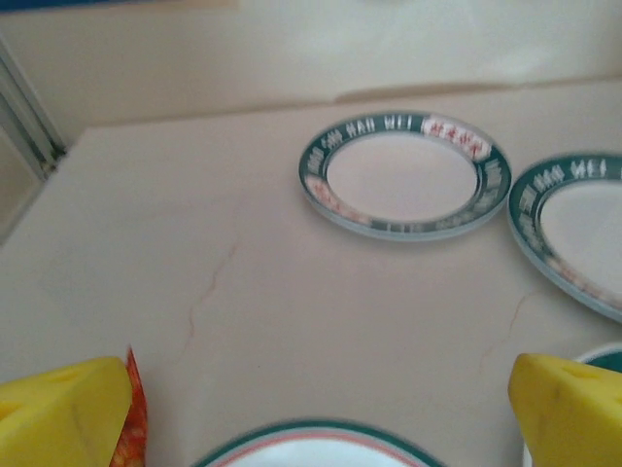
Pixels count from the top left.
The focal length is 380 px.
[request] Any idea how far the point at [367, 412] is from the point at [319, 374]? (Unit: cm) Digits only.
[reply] 3.4
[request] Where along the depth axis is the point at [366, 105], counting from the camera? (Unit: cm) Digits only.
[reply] 45.4
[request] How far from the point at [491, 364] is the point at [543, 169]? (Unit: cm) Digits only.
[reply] 18.6
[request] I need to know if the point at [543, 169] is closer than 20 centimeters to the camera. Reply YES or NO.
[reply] NO
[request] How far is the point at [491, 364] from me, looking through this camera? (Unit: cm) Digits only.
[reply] 22.0
